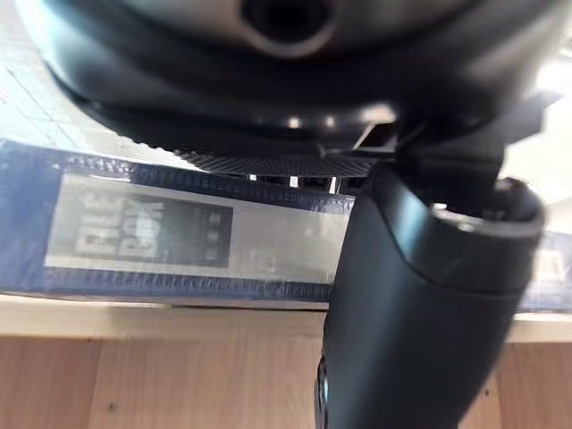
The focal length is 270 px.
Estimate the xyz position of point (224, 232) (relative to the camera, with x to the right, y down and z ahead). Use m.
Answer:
(-0.028, 0.002, 0.105)

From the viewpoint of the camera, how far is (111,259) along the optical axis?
9.6cm

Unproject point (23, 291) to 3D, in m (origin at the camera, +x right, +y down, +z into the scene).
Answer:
(-0.090, 0.021, 0.087)

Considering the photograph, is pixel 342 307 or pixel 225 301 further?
pixel 225 301

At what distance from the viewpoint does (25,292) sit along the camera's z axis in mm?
87

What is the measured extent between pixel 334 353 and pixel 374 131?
0.198 feet

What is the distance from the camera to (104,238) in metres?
0.095

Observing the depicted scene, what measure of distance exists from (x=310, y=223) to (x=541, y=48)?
0.263 feet

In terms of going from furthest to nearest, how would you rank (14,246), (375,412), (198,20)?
1. (14,246)
2. (375,412)
3. (198,20)

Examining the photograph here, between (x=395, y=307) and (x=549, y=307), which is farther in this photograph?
(x=549, y=307)

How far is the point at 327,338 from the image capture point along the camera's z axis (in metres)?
0.081

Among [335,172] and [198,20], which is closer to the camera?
[198,20]

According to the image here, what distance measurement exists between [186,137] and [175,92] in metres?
0.012

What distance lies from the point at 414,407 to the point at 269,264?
6.5 cm

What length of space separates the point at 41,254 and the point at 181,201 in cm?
4.8

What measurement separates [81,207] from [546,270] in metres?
0.237

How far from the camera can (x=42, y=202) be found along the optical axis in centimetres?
9.2

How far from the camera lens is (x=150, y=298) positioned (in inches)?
3.86

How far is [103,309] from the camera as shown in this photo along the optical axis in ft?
0.311

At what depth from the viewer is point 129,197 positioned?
0.321ft

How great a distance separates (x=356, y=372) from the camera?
6.7cm

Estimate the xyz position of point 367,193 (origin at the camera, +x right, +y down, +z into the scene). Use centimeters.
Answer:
(1.6, -0.8, 6.2)

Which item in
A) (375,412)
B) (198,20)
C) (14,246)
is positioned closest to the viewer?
(198,20)
